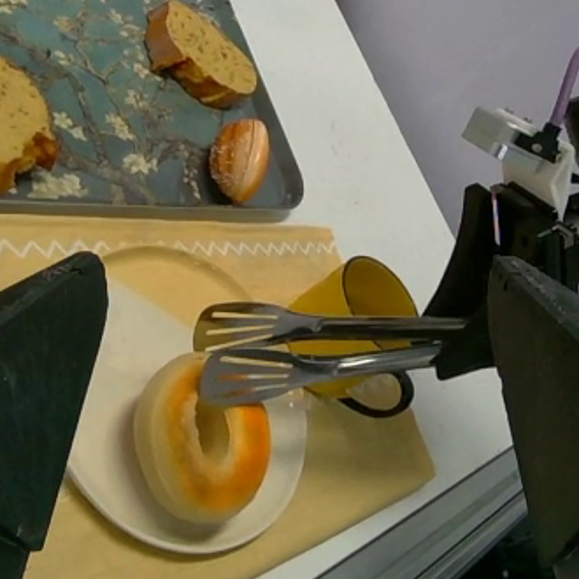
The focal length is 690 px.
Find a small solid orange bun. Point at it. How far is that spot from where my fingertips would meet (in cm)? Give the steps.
Where the fingertips would meet: pixel (293, 270), depth: about 14.9 cm
Small solid orange bun: pixel (200, 453), depth: about 39.2 cm
Forward = object depth - fingertip depth = 39.2 - 14.9 = 24.3 cm
Right of the fingertips: about -6.2 cm
Down from the fingertips: about 13.2 cm
Total distance = sqrt(forward^2 + right^2 + down^2) = sqrt(24.3^2 + (-6.2)^2 + 13.2^2) = 28.3 cm
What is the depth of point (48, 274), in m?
0.126
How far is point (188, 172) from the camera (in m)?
0.578
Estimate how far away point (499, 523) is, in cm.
63.0
